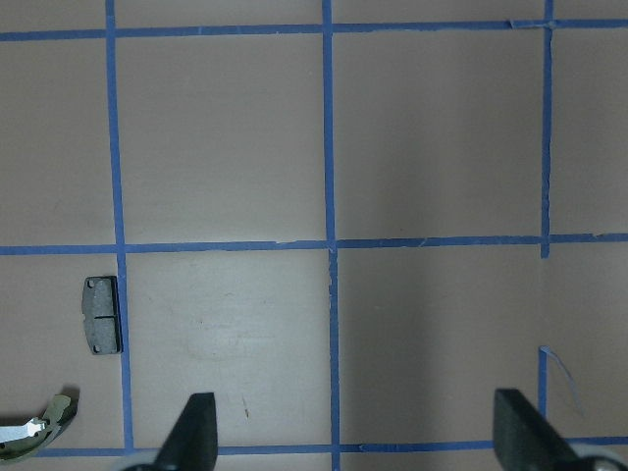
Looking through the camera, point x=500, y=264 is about 51.7 centimeters away.
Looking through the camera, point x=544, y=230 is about 51.4 centimeters away.
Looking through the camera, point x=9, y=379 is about 52.3 centimeters away.
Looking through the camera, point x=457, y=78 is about 50.4 centimeters away.
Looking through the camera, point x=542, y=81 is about 50.4 centimeters away.
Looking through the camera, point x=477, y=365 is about 52.4 centimeters away.
